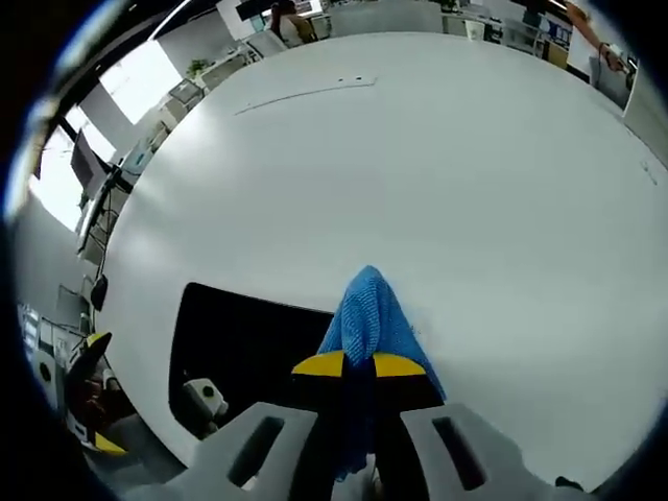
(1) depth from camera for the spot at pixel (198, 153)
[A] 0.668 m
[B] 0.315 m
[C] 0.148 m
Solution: B
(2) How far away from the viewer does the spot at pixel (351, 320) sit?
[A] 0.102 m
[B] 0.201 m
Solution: A
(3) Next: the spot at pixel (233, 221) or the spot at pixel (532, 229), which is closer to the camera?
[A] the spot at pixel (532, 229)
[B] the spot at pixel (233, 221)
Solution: A
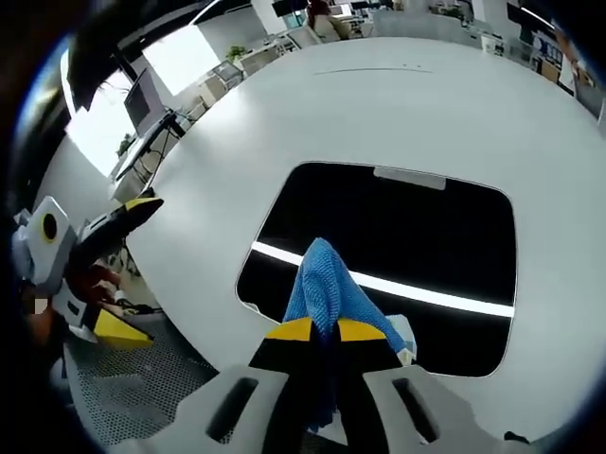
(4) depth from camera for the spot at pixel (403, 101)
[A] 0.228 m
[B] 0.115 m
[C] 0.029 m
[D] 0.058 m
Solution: A
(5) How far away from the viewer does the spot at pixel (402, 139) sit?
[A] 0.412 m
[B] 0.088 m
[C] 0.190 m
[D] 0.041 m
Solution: C
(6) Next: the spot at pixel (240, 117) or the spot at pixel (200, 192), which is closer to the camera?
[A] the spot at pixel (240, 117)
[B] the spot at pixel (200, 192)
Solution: B
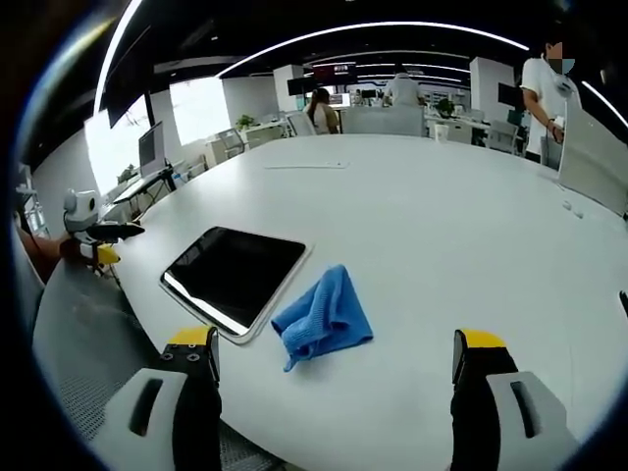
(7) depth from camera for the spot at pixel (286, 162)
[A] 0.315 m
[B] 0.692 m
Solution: B
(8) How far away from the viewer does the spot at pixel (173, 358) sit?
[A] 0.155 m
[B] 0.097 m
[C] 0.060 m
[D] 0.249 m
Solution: C
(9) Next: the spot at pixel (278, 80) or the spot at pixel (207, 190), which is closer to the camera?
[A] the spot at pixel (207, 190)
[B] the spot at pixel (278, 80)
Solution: A
